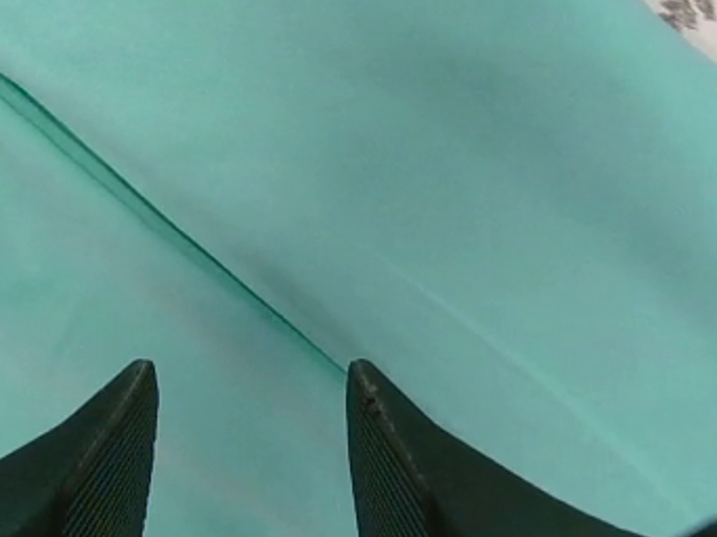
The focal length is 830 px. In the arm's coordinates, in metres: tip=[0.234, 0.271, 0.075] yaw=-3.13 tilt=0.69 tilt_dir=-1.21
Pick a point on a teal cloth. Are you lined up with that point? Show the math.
Teal cloth: at (277, 105)
Spot straight below the gripper: (319, 296)
Offset right in the image ≈ -0.011 m
Offset up in the image ≈ 0.047 m
Image right, in the arm's axes = (cos(yaw), sin(yaw)) = (cos(-3.13), sin(-3.13)) = (-1.000, -0.012)
Image up, in the arm's axes = (-sin(yaw), cos(yaw)) = (0.012, -1.000)
Move = offset right · image right + offset up · image up = -0.011 · (-1.000, -0.012) + 0.047 · (0.012, -1.000) = (0.012, -0.047) m
Goal = tip + move = (0.234, 0.271) + (0.012, -0.047) = (0.246, 0.224) m
Length of the move = √(0.012² + (-0.047)²) = 0.049 m
Lined up (within 0.02 m)? 0.049 ≥ 0.02, so no
